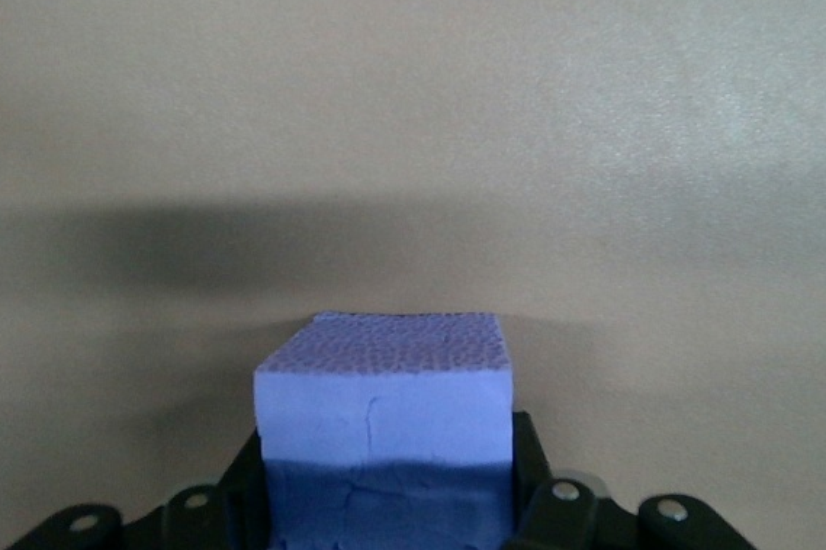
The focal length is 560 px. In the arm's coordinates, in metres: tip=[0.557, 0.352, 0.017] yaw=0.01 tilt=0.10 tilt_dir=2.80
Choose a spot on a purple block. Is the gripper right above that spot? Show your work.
Purple block: pixel (383, 409)
Going straight down, the gripper lands at: (397, 434)
Gap right in the image ≈ 0.002 m
Gap up in the image ≈ 0.022 m
Image right, in the arm's axes = (cos(yaw), sin(yaw)) = (cos(0.01), sin(0.01)) = (1.000, 0.010)
Image up, in the arm's axes = (-sin(yaw), cos(yaw)) = (-0.010, 1.000)
Move = gap right · image right + gap up · image up = 0.002 · (1.000, 0.010) + 0.022 · (-0.010, 1.000) = (0.002, 0.022) m
Target = tip + move = (0.557, 0.352) + (0.002, 0.022) = (0.559, 0.374) m
Length of the move = √(0.002² + 0.022²) = 0.022 m
Lined up (within 0.02 m)? 0.022 ≥ 0.02, so no
